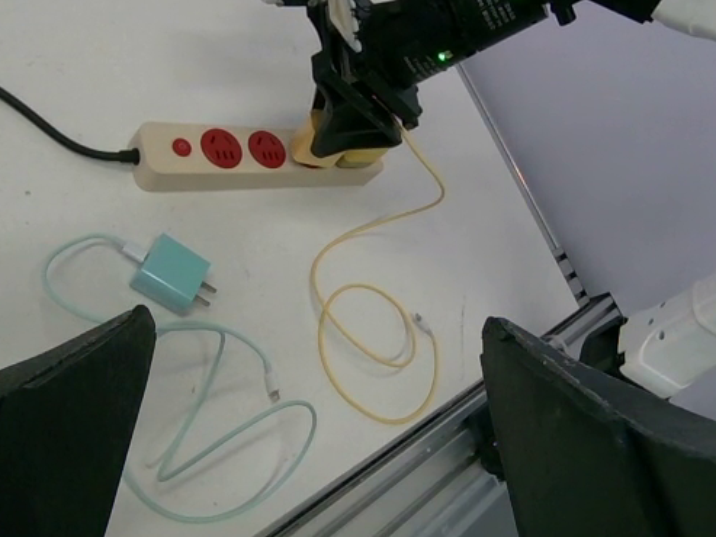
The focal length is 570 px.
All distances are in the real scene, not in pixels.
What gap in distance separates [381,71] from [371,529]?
349 millimetres

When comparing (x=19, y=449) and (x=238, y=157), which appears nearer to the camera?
(x=19, y=449)

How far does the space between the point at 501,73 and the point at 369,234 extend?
428 millimetres

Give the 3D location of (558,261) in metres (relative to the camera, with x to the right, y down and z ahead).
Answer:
(0.281, -0.009, 0.807)

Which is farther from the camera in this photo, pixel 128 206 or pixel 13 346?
pixel 128 206

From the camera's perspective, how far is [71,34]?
1.470ft

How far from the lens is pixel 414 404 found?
533mm

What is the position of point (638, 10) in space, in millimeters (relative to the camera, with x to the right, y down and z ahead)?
(158, -145, 319)

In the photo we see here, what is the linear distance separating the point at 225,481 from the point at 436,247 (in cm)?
34.3

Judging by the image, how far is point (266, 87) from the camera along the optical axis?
56.1 cm

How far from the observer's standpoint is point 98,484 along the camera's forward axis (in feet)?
0.379

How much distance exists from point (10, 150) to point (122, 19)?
0.562 feet

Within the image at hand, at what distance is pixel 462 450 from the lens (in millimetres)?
549

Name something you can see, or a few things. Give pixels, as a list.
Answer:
- yellow cable [378, 328]

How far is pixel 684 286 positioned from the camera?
2.490 ft

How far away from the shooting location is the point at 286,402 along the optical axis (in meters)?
0.448

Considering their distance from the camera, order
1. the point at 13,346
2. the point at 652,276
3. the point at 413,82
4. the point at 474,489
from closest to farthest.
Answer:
1. the point at 13,346
2. the point at 413,82
3. the point at 474,489
4. the point at 652,276

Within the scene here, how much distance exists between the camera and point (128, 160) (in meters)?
0.430
